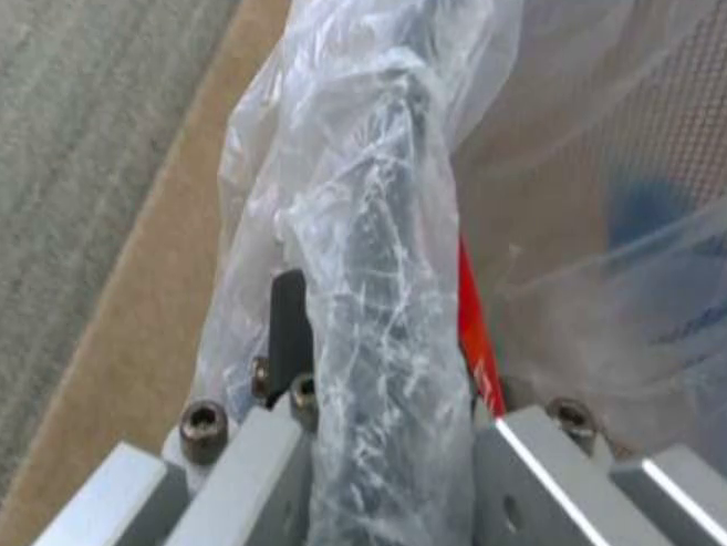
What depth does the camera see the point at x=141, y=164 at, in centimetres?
51.1 centimetres
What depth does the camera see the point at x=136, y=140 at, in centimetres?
52.0 centimetres
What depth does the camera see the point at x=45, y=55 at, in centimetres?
54.0 centimetres
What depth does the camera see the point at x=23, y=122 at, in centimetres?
50.9 centimetres
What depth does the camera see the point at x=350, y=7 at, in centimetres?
12.0 centimetres
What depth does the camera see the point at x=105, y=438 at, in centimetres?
41.5 centimetres
